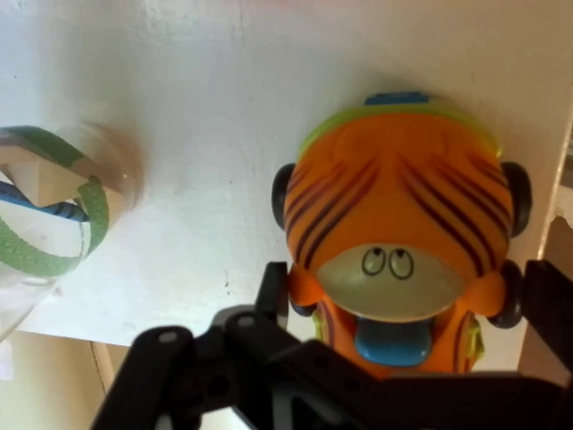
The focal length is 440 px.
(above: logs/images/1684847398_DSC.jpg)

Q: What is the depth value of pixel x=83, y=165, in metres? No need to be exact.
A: 0.19 m
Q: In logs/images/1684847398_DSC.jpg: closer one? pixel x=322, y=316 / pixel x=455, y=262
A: pixel x=455, y=262
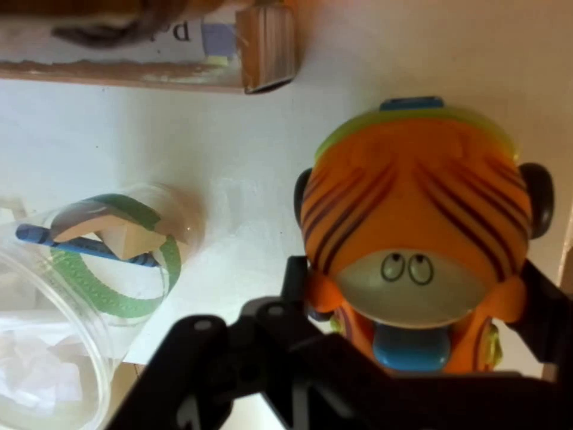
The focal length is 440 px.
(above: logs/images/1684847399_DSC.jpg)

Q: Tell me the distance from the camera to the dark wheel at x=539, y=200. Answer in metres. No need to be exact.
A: 0.15 m
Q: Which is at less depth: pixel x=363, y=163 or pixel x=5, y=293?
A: pixel x=363, y=163
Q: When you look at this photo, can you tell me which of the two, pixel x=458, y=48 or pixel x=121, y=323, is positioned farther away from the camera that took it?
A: pixel x=121, y=323
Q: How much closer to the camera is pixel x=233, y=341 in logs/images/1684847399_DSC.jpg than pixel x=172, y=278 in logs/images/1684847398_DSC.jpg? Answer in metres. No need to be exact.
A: 0.13 m
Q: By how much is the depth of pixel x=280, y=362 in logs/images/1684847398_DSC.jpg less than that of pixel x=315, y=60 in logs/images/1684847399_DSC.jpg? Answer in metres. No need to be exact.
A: 0.10 m
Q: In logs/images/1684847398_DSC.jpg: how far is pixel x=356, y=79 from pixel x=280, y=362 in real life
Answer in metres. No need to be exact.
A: 0.12 m
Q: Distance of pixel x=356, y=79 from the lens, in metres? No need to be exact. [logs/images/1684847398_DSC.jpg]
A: 0.17 m
